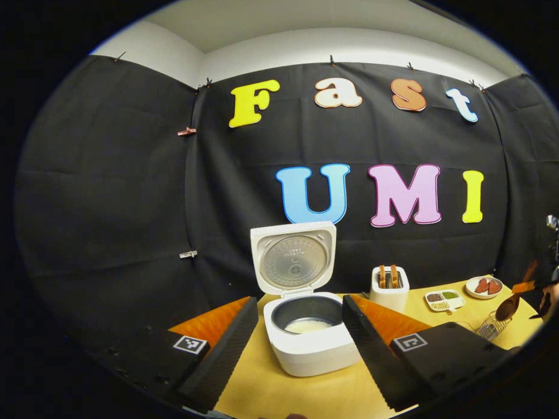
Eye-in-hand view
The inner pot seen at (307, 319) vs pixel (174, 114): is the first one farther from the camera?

no

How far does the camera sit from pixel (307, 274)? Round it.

~56 centimeters

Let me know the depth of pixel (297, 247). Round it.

~52 centimeters

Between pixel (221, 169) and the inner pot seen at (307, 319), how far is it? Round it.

~84 centimeters

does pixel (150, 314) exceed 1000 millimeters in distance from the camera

no

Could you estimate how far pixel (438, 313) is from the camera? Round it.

~39 centimeters

